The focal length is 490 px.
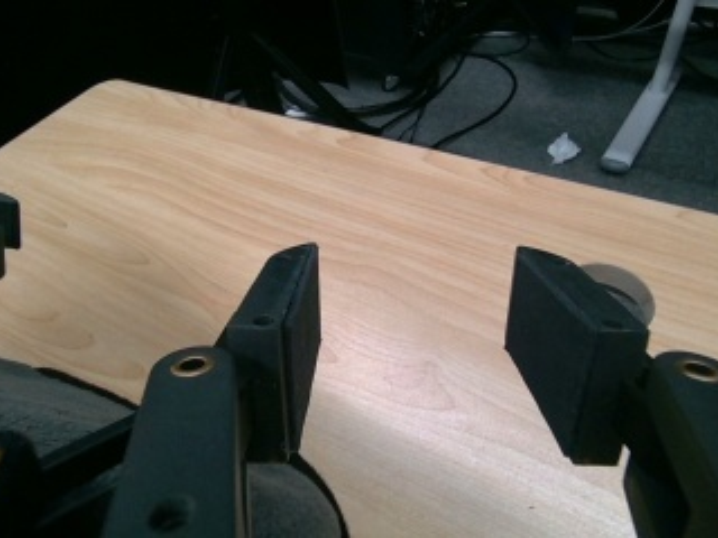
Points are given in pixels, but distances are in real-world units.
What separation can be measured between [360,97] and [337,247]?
1.40 metres

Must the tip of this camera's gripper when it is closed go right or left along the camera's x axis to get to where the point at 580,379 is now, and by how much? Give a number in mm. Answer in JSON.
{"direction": "right", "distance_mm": 22}

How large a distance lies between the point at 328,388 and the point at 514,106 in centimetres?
137.2

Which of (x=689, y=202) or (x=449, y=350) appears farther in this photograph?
(x=689, y=202)

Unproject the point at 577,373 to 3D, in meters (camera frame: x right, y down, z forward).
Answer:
(0.035, 0.017, 0.076)

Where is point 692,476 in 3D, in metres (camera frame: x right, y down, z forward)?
(0.037, 0.023, 0.053)

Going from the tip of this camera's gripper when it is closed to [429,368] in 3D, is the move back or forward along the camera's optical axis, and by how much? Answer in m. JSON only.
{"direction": "forward", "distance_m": 0.135}

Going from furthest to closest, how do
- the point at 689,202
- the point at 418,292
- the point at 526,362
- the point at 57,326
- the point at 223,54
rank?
the point at 223,54 > the point at 689,202 > the point at 57,326 > the point at 418,292 > the point at 526,362

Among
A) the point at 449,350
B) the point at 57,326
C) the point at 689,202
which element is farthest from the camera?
the point at 689,202

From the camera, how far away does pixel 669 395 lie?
61mm

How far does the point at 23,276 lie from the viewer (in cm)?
35.5

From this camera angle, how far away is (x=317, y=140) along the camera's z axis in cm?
39.6

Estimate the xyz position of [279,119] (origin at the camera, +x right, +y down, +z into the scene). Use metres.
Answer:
(-0.069, -0.130, 0.426)

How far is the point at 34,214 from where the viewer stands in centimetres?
40.2

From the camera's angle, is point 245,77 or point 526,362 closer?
point 526,362

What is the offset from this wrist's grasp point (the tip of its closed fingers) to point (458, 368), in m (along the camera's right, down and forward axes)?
(0.038, 0.042, 0.132)

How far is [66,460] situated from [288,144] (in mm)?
360

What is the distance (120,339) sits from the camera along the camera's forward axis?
0.30 meters

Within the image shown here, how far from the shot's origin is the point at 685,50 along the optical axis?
1.43 m

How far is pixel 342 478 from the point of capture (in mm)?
221

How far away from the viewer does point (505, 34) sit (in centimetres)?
169.3

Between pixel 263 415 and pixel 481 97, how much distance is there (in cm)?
155.4

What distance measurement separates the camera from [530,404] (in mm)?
225

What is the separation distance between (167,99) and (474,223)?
348 millimetres

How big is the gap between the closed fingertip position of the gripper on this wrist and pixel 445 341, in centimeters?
15.0

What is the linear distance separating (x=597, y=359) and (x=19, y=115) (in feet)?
4.11

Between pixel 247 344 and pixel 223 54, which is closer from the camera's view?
pixel 247 344
